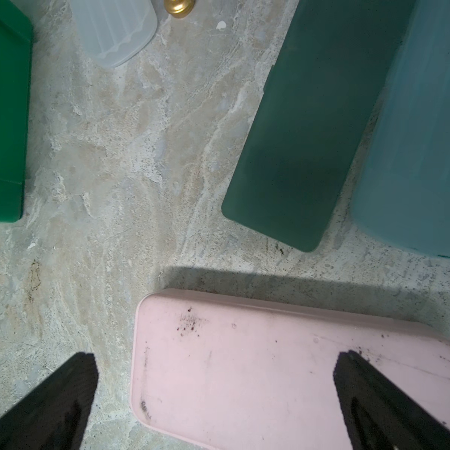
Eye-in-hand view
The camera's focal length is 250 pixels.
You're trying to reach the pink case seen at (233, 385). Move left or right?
right
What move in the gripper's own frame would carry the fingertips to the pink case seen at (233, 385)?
16 mm to the right, then 70 mm down, then 38 mm forward
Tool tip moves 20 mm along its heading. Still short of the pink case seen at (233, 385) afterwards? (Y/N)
Y
